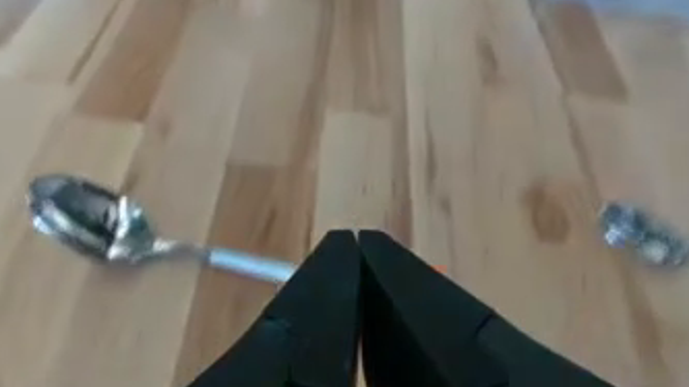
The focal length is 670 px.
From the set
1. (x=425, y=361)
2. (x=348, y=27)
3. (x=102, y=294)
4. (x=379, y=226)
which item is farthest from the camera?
(x=348, y=27)

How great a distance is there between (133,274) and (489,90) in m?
0.222

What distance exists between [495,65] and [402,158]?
0.356 feet

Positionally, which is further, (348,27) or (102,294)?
(348,27)

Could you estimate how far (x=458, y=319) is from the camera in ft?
0.247

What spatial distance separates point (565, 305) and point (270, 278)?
122 mm

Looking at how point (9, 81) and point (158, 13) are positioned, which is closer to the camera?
point (9, 81)

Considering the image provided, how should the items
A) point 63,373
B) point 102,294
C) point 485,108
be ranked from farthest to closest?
point 485,108
point 102,294
point 63,373

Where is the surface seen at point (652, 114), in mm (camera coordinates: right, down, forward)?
(172, -45, 385)

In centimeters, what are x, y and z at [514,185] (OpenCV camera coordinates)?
(8.1, -0.4, 33.0)

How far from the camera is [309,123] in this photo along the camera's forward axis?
0.340 m

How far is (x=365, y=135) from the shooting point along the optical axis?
0.340 m

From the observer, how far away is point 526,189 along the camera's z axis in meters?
0.329

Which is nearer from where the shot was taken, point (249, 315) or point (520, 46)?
point (249, 315)

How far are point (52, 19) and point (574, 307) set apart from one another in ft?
1.033

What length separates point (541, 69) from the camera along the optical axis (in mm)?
403

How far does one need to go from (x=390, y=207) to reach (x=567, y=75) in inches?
6.46

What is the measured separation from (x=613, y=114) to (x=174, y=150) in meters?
0.240

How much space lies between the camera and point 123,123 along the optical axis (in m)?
0.321

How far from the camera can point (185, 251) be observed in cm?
27.4

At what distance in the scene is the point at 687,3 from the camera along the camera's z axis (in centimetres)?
46.0

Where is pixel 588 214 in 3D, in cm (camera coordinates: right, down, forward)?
(11.4, 0.9, 32.4)

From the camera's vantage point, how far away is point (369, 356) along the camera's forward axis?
3.61 inches
